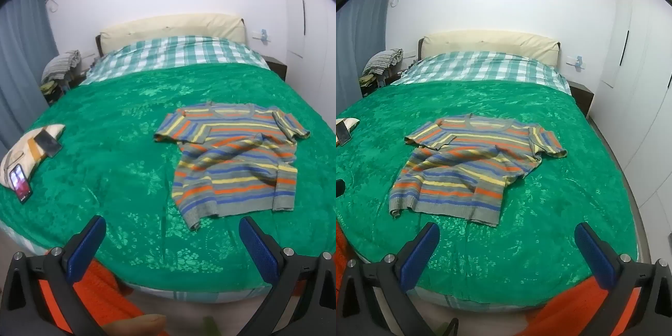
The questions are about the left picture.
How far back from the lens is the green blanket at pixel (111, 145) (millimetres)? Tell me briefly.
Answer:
The green blanket at pixel (111, 145) has a depth from the camera of 494 mm.
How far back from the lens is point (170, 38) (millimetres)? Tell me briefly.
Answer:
Point (170, 38) has a depth from the camera of 1256 mm.
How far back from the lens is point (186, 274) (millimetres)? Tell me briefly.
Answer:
Point (186, 274) has a depth from the camera of 246 mm.
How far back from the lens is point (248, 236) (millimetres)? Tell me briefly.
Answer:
Point (248, 236) has a depth from the camera of 93 mm.
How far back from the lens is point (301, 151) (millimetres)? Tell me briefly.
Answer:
Point (301, 151) has a depth from the camera of 361 mm.
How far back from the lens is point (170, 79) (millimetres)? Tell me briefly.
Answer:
Point (170, 79) has a depth from the camera of 814 mm.
